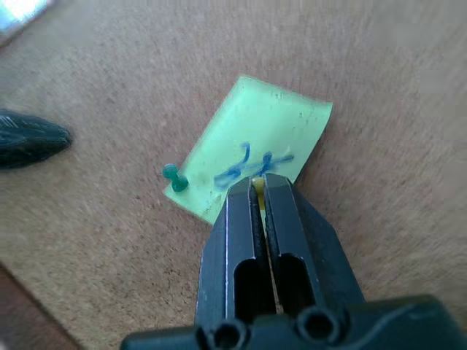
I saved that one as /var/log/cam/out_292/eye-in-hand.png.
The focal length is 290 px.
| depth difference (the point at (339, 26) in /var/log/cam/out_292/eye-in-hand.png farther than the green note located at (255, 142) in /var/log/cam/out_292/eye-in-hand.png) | 2.7 cm |
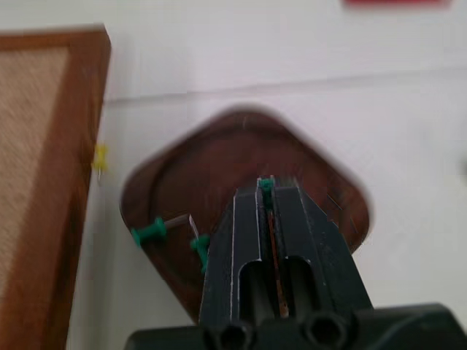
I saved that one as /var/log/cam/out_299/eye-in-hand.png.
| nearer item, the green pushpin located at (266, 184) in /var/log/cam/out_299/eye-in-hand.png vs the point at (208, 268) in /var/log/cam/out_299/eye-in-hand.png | the point at (208, 268) in /var/log/cam/out_299/eye-in-hand.png |
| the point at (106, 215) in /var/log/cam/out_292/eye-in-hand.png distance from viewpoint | 13.3 cm |
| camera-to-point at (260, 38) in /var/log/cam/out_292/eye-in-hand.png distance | 16.9 cm |
